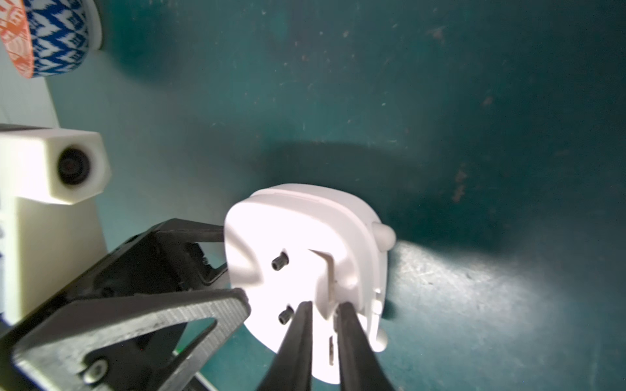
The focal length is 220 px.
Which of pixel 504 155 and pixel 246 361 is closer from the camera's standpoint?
pixel 504 155

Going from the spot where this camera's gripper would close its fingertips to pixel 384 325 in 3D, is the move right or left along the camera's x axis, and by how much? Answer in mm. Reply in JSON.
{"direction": "right", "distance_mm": 42}

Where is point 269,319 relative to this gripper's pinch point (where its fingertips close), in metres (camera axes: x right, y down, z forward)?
(-0.028, 0.020, 0.034)

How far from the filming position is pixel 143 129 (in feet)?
0.766

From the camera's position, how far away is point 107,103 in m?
0.264

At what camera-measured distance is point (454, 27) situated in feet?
0.293

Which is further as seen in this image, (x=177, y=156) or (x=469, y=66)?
(x=177, y=156)

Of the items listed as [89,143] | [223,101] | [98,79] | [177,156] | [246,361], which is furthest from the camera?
[98,79]

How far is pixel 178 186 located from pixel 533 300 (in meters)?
0.273

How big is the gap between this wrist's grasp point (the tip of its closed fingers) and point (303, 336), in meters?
0.024

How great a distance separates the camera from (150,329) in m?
0.098

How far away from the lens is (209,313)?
107 mm

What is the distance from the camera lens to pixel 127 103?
240 mm

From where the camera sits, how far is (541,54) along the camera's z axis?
7.9 cm

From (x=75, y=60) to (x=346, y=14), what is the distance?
26.3 cm

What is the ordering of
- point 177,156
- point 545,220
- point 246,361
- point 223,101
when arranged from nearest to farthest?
point 545,220
point 223,101
point 177,156
point 246,361

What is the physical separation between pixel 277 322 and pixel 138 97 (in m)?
0.249

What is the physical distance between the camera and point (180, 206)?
230mm

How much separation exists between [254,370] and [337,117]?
0.249 meters

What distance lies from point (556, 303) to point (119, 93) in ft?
1.260

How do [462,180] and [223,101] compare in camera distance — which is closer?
[462,180]

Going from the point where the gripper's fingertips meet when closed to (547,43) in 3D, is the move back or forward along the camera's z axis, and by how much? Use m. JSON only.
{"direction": "back", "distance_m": 0.018}

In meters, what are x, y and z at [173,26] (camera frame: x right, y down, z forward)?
(-0.113, -0.122, 0.173)

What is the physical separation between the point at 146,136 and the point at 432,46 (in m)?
0.270

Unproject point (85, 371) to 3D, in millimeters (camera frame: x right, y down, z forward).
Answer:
(-93, 67, 88)

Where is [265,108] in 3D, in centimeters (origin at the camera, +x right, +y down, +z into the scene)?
(-3.4, -5.2, 14.6)

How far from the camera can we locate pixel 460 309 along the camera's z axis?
0.368 feet
